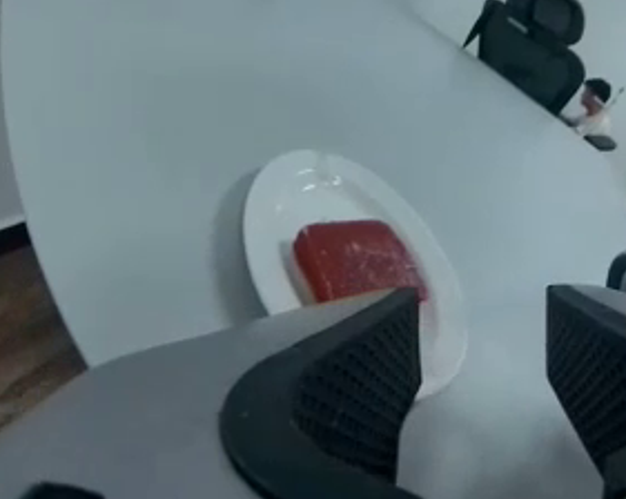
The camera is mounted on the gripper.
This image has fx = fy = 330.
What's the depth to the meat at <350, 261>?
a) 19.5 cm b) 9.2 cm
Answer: a)
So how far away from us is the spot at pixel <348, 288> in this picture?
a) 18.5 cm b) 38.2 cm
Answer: a)
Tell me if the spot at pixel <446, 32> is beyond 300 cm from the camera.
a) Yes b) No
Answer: b)
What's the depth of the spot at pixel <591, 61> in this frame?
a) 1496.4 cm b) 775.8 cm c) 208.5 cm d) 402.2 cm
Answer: c)
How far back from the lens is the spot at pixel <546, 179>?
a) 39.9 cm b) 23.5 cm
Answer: a)
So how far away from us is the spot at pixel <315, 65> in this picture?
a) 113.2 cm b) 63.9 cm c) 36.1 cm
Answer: c)
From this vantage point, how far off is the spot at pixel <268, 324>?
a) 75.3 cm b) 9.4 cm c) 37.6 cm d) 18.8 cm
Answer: b)
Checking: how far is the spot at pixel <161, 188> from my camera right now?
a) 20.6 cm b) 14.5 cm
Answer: a)
